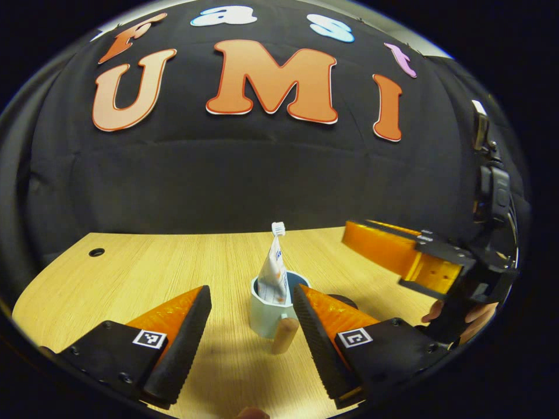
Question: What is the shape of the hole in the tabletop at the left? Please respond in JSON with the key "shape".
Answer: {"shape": "round"}

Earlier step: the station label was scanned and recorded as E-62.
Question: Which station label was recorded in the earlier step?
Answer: The recorded station label was E-62.

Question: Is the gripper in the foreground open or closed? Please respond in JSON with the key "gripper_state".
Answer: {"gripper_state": "open"}

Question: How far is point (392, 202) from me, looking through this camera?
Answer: 69.6 cm

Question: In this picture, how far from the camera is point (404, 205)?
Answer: 72.7 cm

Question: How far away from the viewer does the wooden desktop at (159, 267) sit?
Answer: 34.9 cm

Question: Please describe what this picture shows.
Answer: A wide-angle view shows a gripper with black and orange fingers facing a light-coloured cup with a wooden handle on a wooden table, with another orange and black gripper at the right and a dark cloth backdrop bearing large letters behind.

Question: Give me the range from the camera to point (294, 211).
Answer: 59.6 cm

